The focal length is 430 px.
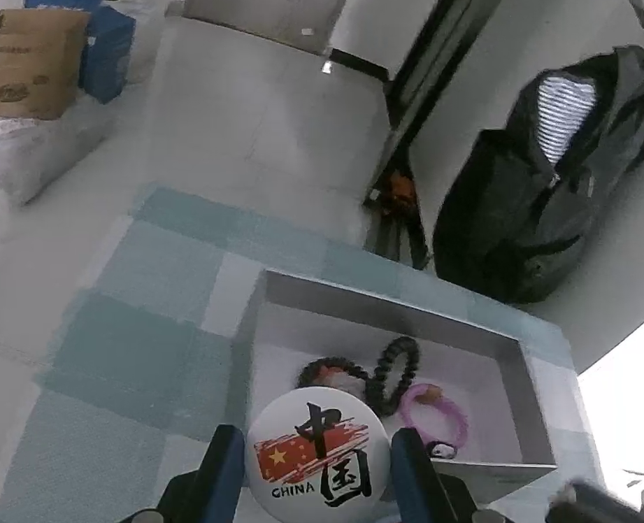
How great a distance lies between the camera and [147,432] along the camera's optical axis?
19.6cm

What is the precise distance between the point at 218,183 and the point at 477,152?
2.187ft

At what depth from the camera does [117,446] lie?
18.3 centimetres

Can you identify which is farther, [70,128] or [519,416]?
[70,128]

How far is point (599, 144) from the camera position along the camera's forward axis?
45.9 cm

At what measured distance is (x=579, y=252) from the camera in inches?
22.46

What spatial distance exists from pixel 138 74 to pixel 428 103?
98.3 cm

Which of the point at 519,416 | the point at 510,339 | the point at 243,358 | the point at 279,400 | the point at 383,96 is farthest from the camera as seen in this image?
the point at 383,96

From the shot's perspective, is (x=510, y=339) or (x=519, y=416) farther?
(x=510, y=339)

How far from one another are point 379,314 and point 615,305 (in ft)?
1.374

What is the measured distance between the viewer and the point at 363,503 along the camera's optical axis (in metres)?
0.106

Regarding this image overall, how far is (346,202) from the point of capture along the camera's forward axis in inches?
48.76

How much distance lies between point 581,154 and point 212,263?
0.472 m

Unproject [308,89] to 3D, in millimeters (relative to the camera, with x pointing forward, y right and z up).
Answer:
(1801, -55, 761)

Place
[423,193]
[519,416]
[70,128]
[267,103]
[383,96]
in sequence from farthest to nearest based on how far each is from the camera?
[383,96] → [267,103] → [423,193] → [70,128] → [519,416]

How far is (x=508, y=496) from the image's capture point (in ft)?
0.811

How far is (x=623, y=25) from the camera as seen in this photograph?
21.97 inches

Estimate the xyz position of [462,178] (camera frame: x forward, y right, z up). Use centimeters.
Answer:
(68.8, 23.2, 14.4)

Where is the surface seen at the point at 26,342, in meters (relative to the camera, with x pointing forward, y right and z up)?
(0.597, -0.500, -0.115)

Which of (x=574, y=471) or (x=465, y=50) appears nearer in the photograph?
(x=574, y=471)

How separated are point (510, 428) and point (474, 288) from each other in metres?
0.396

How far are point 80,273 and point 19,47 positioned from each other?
53.4 cm

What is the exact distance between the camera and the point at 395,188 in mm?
1240
